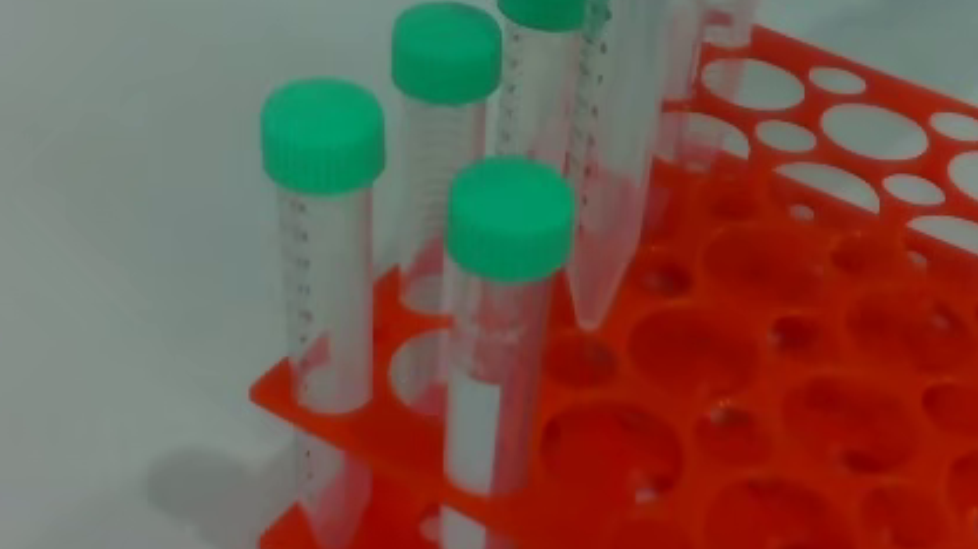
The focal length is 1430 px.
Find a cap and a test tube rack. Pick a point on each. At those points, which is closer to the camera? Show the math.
Cap: pixel (512, 212), depth ≈ 22.3 cm
Test tube rack: pixel (850, 517), depth ≈ 26.4 cm
Compare the depths: 22.3 < 26.4
Answer: cap
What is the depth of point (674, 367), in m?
0.303
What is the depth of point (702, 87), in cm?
38.8
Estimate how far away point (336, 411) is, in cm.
27.2
